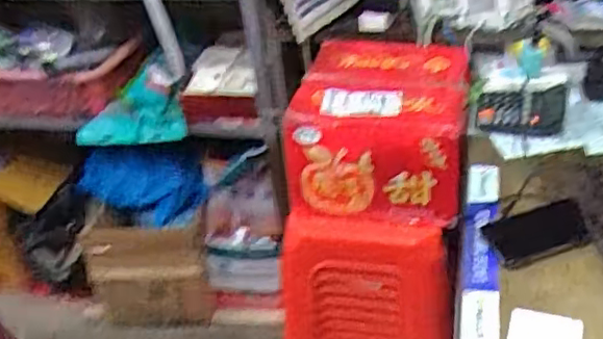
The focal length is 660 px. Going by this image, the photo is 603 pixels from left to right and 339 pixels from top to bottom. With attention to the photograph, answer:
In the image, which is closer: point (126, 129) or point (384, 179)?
point (384, 179)

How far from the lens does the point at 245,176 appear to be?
5.619 ft

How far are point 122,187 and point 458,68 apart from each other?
3.380ft

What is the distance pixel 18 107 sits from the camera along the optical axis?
1.783 metres

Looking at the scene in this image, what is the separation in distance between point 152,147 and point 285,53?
1.602 ft

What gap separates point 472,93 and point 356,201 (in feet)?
1.017

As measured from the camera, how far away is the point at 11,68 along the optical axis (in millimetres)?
1820

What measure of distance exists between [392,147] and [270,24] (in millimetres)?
561

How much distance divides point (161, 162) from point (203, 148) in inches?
5.82

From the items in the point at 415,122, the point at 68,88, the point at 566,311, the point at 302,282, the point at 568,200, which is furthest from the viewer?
the point at 68,88

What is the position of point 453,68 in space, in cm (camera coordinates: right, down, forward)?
(29.9, -20.0, 125.9)

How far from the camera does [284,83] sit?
5.300ft

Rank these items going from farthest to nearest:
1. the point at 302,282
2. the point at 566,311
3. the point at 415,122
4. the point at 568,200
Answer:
the point at 302,282 > the point at 415,122 > the point at 568,200 > the point at 566,311

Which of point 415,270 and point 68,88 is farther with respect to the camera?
point 68,88

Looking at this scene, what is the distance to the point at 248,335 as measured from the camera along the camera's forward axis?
6.260 feet

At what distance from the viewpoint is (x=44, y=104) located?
1.705 metres

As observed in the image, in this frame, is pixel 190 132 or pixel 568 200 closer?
pixel 568 200

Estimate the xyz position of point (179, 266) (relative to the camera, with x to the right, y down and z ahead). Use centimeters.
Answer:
(-32.8, 26.4, 185.8)

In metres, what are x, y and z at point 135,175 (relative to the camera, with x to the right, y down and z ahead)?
(-0.442, 0.013, 1.837)

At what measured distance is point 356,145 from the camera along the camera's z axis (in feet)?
3.488

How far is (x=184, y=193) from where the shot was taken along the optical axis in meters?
1.814

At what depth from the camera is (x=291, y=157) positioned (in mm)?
1132

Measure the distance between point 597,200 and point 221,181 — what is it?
1.081 m
